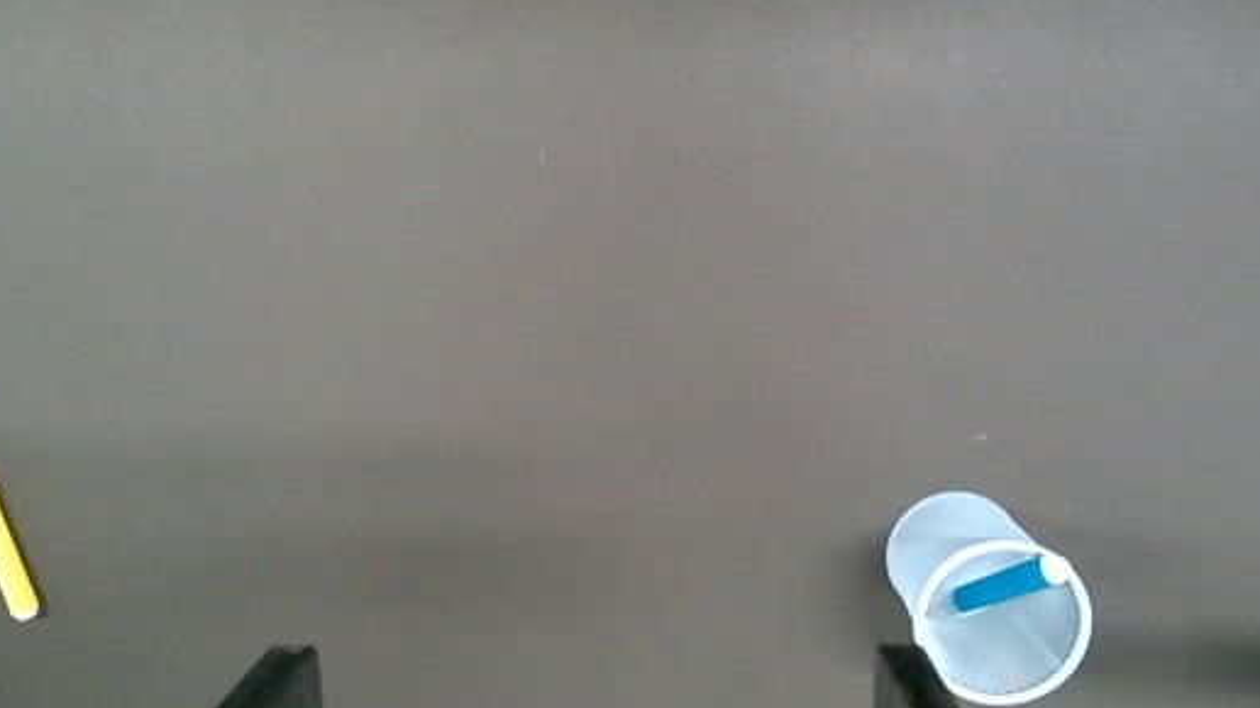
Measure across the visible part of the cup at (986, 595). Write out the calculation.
True size ≈ 12.4 cm
Edges: (920, 504), (1054, 687)
Apparent size = √((1054 - 920)² + (687 - 504)²) = 227 px
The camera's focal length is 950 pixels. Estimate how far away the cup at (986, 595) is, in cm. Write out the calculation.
Distance from the camera = focal length × true size / apparent size = 950 × 12.4 / 227 = 51.9 cm
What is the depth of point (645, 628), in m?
0.60
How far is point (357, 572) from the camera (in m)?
0.60
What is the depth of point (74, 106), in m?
0.56
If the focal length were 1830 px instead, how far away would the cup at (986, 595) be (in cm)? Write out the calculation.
Distance from the camera = focal length × true size / apparent size = 1830 × 12.4 / 227 = 100.0 cm
